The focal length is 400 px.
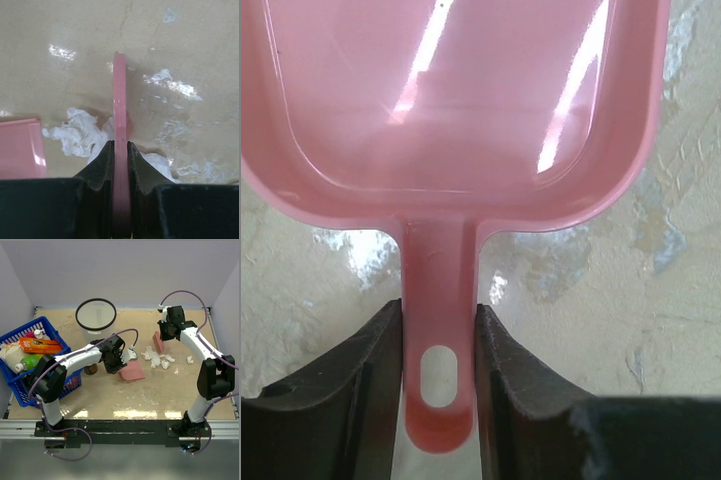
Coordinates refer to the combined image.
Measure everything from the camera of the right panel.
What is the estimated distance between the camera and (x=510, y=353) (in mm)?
95

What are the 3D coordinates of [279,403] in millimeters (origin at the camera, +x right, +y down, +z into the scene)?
(-31, 25, 59)

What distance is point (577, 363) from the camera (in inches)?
8.47

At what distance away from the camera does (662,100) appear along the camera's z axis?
0.531ft

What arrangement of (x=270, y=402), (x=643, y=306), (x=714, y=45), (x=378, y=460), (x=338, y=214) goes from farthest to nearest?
(x=643, y=306) → (x=714, y=45) → (x=338, y=214) → (x=378, y=460) → (x=270, y=402)

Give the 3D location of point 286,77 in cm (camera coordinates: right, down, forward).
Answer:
(-7.3, -6.1, 14.6)

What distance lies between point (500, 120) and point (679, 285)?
0.389ft

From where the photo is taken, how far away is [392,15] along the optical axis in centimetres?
14.2

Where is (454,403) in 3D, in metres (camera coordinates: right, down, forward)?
(-0.009, 0.058, 0.140)

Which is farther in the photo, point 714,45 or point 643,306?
point 643,306

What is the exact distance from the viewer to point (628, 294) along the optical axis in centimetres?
19.9

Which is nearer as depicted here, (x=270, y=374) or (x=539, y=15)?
(x=539, y=15)

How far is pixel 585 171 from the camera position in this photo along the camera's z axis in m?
0.158

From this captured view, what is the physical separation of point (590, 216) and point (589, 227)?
0.056 metres

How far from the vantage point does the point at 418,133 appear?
155 mm

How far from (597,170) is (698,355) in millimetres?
129

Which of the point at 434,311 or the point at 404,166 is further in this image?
the point at 404,166

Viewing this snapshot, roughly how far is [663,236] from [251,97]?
177 millimetres

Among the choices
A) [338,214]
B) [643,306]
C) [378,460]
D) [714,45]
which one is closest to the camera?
[378,460]

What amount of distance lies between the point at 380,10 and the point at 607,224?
12.6 cm

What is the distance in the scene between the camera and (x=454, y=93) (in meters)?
0.151

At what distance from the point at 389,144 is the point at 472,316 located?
74 millimetres

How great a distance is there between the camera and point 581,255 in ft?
0.619
